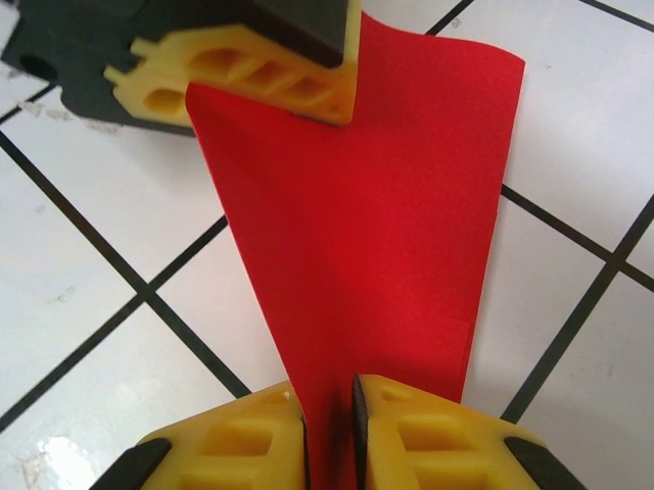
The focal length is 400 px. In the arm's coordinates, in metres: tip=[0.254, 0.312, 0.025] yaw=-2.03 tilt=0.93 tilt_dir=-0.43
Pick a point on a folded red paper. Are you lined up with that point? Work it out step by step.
Folded red paper: at (359, 234)
Where the gripper would land if lowered vertically: (336, 401)
Gap right in the image ≈ 0.007 m
Gap up in the image ≈ 0.046 m
Image right, in the arm's axes = (cos(yaw), sin(yaw)) = (cos(-2.03), sin(-2.03)) = (-0.443, -0.896)
Image up, in the arm's axes = (-sin(yaw), cos(yaw)) = (0.896, -0.443)
Move = gap right · image right + gap up · image up = 0.007 · (-0.443, -0.896) + 0.046 · (0.896, -0.443) = (0.038, -0.027) m
Goal = tip + move = (0.254, 0.312) + (0.038, -0.027) = (0.292, 0.285) m
Distance to move = √(0.038² + (-0.027)²) = 0.047 m
Lined up (within 0.02 m)? 0.047 ≥ 0.02, so no
